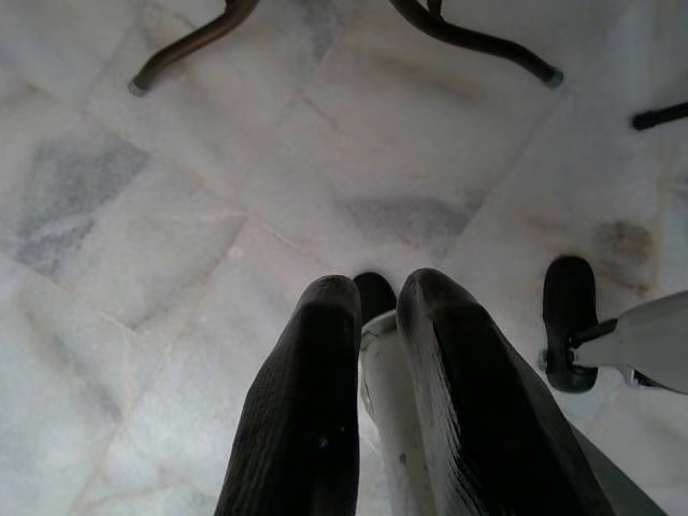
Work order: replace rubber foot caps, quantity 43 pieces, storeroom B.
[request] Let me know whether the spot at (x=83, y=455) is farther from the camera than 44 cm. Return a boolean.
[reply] true
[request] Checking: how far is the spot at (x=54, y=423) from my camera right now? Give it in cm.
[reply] 67.0 cm
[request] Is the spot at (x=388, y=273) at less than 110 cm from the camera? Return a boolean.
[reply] true
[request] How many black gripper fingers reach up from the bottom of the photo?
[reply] There are two black gripper fingers.
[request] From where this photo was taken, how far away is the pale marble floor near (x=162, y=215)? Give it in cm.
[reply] 66.7 cm
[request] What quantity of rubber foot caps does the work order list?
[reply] The work order lists 43 pieces.
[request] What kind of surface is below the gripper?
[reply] It is a pale marble floor with grey and brownish patches.
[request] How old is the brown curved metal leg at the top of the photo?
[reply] Can't tell from the photo.
